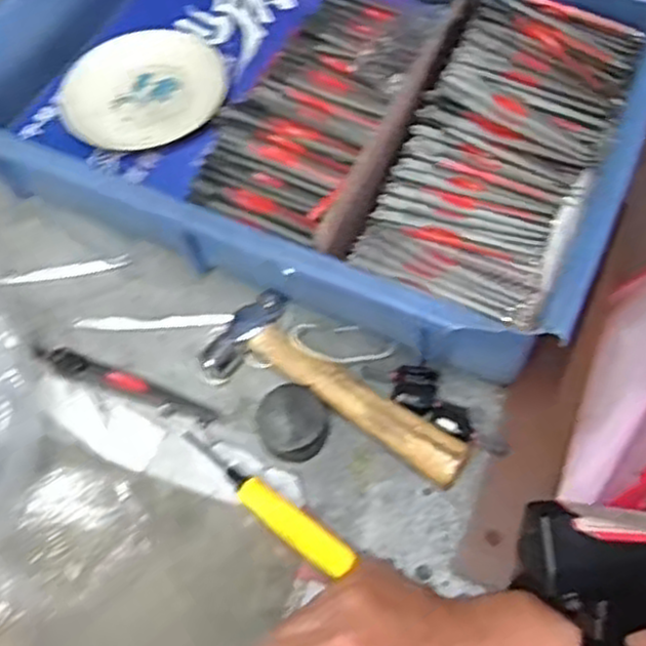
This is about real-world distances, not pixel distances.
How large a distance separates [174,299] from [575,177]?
267 millimetres

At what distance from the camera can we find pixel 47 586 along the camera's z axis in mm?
406

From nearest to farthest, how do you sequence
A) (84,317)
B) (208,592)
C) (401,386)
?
(208,592) → (401,386) → (84,317)

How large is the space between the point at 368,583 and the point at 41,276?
0.281 meters

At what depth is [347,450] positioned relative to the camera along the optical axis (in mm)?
439

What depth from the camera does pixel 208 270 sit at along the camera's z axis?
0.501m

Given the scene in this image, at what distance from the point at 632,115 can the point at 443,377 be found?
18.9cm

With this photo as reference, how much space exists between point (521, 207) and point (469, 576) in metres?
0.222

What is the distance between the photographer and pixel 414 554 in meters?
0.414

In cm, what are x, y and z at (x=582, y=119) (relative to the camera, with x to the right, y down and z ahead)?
(16.7, -13.1, 48.6)

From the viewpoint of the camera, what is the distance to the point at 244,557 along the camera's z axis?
40.9 cm

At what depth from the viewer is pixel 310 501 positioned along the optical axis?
0.429 m

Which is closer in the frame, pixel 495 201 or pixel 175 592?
pixel 175 592

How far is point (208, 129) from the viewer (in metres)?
0.538

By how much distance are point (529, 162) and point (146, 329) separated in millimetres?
263

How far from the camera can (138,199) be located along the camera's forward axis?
17.28 inches

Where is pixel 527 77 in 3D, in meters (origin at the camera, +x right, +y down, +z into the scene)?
(0.132, -0.159, 0.486)

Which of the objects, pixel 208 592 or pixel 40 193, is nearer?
pixel 208 592

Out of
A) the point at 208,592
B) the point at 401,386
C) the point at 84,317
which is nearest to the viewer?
the point at 208,592

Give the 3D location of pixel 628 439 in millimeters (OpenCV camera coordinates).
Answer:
(342, 127, 893)

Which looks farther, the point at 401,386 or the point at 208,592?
the point at 401,386

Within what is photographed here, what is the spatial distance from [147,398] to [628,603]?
0.880 ft

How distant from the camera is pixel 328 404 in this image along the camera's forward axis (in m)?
0.442
